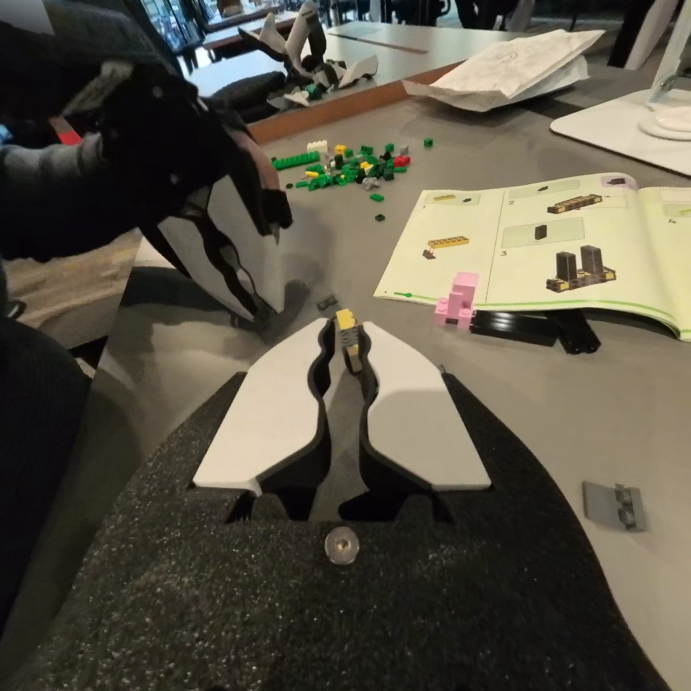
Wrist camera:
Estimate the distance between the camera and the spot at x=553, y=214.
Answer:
24.6 cm.
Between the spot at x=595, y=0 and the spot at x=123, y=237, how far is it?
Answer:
521.8 cm.
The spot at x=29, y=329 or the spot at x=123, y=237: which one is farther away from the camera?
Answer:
The spot at x=123, y=237.
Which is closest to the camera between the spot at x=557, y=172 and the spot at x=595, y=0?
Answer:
The spot at x=557, y=172.
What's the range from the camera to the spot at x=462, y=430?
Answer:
7.5 cm.
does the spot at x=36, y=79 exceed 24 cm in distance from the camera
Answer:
Nope.
